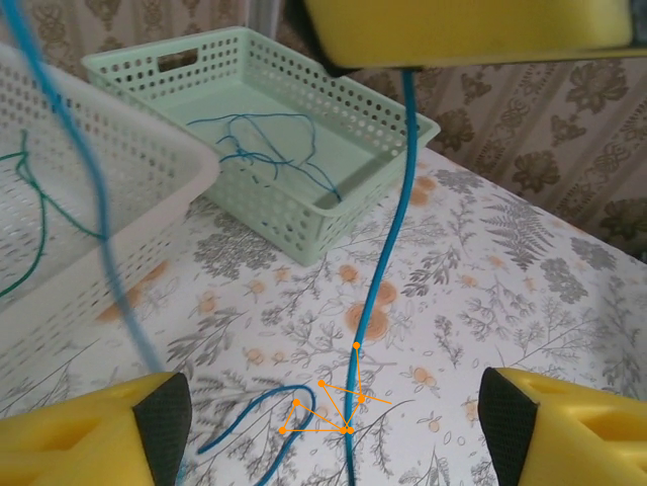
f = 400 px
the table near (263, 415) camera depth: 28.3 centimetres
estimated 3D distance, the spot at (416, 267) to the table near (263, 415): 22.2 centimetres
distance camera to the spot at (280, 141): 52.9 centimetres
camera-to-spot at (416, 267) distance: 42.3 centimetres
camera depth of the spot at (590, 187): 56.0 centimetres
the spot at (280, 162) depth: 49.5 centimetres
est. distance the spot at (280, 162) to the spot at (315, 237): 17.8 centimetres
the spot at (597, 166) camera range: 54.2 centimetres
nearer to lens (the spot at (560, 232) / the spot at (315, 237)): the spot at (315, 237)
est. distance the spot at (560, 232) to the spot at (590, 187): 9.5 centimetres
